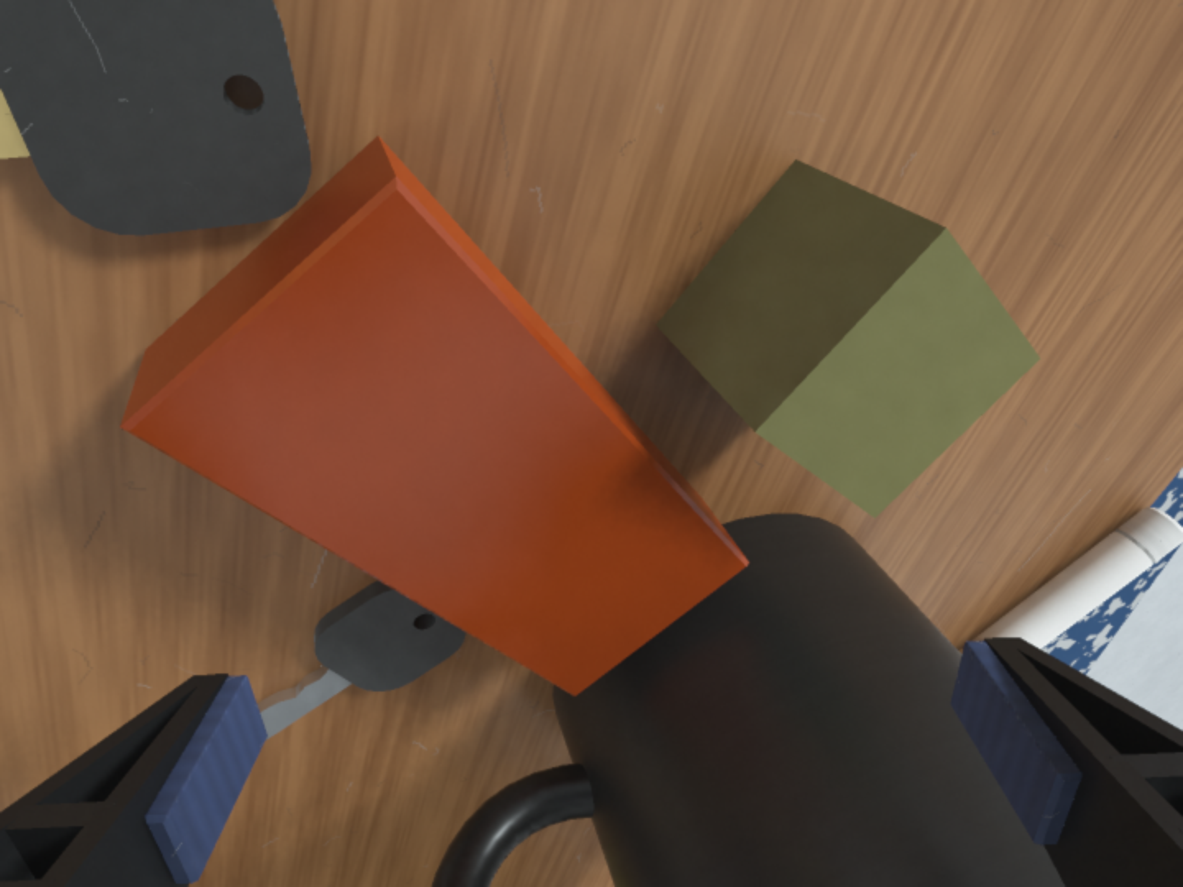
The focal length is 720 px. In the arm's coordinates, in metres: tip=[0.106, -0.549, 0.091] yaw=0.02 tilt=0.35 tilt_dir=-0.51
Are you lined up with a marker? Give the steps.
Marker: pixel (1090, 579)
Where the gripper would land: (543, 537)
Error right in the image ≈ 0.152 m
Error up in the image ≈ -0.081 m
Image right, in the arm's axes = (cos(yaw), sin(yaw)) = (cos(0.02), sin(0.02)) = (1.000, 0.020)
Image up, in the arm's axes = (-sin(yaw), cos(yaw)) = (-0.020, 1.000)
Move = error right × image right + error up × image up = 0.152 × (1.000, 0.020) + (-0.081) × (-0.020, 1.000) = (0.154, -0.078) m
New position = tip + move = (0.106, -0.549) + (0.154, -0.078) = (0.260, -0.627) m
Distance to move = √(0.154² + (-0.078)²) = 0.173 m
Lined up (within 0.02 m)? 0.173 ≥ 0.02, so no
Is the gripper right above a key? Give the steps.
Key: pixel (365, 651)
Where the gripper would land: (543, 537)
Error right in the image ≈ -0.032 m
Error up in the image ≈ -0.031 m
Image right, in the arm's axes = (cos(yaw), sin(yaw)) = (cos(0.02), sin(0.02)) = (1.000, 0.020)
Image up, in the arm's axes = (-sin(yaw), cos(yaw)) = (-0.020, 1.000)
Move = error right × image right + error up × image up = -0.032 × (1.000, 0.020) + (-0.031) × (-0.020, 1.000) = (-0.031, -0.032) m
New position = tip + move = (0.106, -0.549) + (-0.031, -0.032) = (0.075, -0.581) m
Distance to move = √((-0.031)² + (-0.032)²) = 0.045 m
Lined up (within 0.02 m)? 0.045 ≥ 0.02, so no
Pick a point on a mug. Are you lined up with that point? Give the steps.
Mug: pixel (774, 743)
Where the gripper would land: (543, 537)
Error right in the image ≈ 0.027 m
Error up in the image ≈ -0.032 m
Image right, in the arm's axes = (cos(yaw), sin(yaw)) = (cos(0.02), sin(0.02)) = (1.000, 0.020)
Image up, in the arm's axes = (-sin(yaw), cos(yaw)) = (-0.020, 1.000)
Move = error right × image right + error up × image up = 0.027 × (1.000, 0.020) + (-0.032) × (-0.020, 1.000) = (0.028, -0.031) m
New position = tip + move = (0.106, -0.549) + (0.028, -0.031) = (0.134, -0.580) m
Distance to move = √(0.028² + (-0.031)²) = 0.042 m
Lined up (within 0.02 m)? 0.042 ≥ 0.02, so no
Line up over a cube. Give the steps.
Cube: pixel (848, 334)
Where the gripper would land: (543, 537)
Error right in the image ≈ 0.037 m
Error up in the image ≈ 0.031 m
Image right, in the arm's axes = (cos(yaw), sin(yaw)) = (cos(0.02), sin(0.02)) = (1.000, 0.020)
Image up, in the arm's axes = (-sin(yaw), cos(yaw)) = (-0.020, 1.000)
Move = error right × image right + error up × image up = 0.037 × (1.000, 0.020) + 0.031 × (-0.020, 1.000) = (0.036, 0.032) m
New position = tip + move = (0.106, -0.549) + (0.036, 0.032) = (0.142, -0.517) m
Distance to move = √(0.036² + 0.032²) = 0.048 m
Lined up before moving (within 0.02 m)? 0.048 ≥ 0.02, so no
